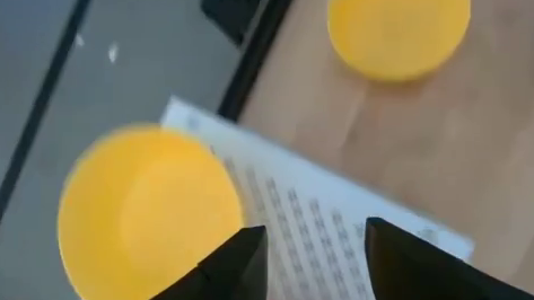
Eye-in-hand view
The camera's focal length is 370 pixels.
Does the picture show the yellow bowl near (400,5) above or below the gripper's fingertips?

The yellow bowl near (400,5) appears above the gripper's fingertips in the picture.

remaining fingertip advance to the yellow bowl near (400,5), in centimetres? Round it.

The yellow bowl near (400,5): 29 centimetres.

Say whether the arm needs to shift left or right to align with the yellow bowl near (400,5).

For the yellow bowl near (400,5), it's right.

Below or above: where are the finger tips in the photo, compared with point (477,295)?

In the photo, the finger tips are above point (477,295).

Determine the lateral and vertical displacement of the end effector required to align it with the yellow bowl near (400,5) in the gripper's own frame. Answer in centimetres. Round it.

You'd move 11 centimetres to the right and 8 centimetres up.

